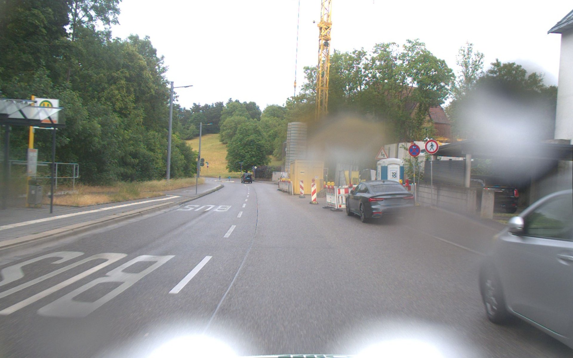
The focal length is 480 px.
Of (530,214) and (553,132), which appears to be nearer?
(530,214)

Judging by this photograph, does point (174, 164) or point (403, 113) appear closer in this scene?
point (174, 164)

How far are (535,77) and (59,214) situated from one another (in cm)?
6363

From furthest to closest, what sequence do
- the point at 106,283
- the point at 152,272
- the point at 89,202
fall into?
the point at 89,202
the point at 152,272
the point at 106,283

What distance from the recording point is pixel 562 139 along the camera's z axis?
72.4ft

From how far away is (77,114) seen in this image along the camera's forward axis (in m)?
25.4

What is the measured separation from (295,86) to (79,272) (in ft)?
143

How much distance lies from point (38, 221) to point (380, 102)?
47449mm

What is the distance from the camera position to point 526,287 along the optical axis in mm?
4620

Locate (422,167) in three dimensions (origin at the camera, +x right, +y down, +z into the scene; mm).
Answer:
(7119, -429, 26127)

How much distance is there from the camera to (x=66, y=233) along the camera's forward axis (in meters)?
10.6

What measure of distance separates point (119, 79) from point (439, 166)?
26.2 meters

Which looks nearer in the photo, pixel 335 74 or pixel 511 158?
pixel 511 158

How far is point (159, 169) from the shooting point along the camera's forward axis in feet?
142

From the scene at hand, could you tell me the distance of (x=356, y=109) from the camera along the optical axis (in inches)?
2122

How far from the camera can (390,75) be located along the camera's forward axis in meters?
56.4

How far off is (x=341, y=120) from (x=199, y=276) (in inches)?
2083

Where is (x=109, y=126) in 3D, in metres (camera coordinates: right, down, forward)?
(-11.36, -2.95, 30.07)

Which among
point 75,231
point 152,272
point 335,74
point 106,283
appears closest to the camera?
point 106,283

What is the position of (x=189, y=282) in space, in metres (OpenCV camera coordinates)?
(-1.44, 1.43, 6.78)

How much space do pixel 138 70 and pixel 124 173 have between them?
893 cm

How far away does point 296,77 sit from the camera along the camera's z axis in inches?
1955

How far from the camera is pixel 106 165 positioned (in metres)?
30.8
